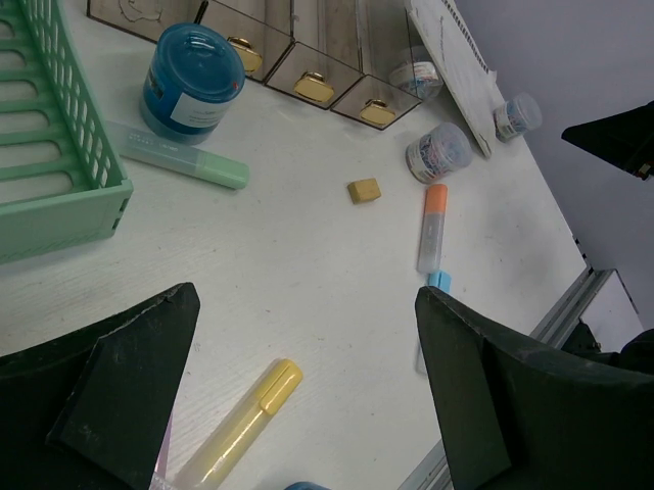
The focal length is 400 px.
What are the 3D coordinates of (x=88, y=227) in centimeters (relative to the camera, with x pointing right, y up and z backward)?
(-14.4, 1.4, -24.8)

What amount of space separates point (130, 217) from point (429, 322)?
0.249 meters

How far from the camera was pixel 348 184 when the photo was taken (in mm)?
432

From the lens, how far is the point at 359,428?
1.176 ft

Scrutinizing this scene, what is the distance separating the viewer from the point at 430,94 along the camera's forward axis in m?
0.502

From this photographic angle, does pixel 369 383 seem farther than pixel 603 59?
No

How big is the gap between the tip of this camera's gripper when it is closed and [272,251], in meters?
0.213

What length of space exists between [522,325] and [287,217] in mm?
368

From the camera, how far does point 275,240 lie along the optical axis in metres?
0.363

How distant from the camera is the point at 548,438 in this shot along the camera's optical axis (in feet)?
0.210

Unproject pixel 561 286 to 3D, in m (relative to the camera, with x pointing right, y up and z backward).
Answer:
(0.379, -0.059, -0.622)

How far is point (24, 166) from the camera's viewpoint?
26.7 centimetres

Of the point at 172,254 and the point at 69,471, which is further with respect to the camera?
the point at 172,254

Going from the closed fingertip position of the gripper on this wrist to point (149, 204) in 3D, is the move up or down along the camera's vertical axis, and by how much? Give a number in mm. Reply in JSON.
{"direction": "up", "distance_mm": 51}

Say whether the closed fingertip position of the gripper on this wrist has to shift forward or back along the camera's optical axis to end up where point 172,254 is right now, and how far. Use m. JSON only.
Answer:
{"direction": "forward", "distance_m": 0.160}

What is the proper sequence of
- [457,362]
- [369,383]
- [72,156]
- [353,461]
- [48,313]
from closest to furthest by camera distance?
[457,362] → [48,313] → [72,156] → [353,461] → [369,383]

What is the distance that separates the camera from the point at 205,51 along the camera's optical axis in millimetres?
286

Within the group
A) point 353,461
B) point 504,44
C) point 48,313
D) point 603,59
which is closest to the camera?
point 48,313

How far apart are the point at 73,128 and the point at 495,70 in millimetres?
653

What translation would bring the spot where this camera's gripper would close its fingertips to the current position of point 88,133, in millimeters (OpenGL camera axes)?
(-139, 89, -98)

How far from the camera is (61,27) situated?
226mm

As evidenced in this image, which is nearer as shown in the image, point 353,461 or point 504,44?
point 353,461

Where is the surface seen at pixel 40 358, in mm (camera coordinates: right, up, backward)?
(-55, -22, -78)

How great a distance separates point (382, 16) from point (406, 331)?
0.399m

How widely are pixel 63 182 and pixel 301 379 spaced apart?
231 millimetres

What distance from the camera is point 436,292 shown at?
131 mm

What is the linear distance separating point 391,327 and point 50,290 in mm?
297
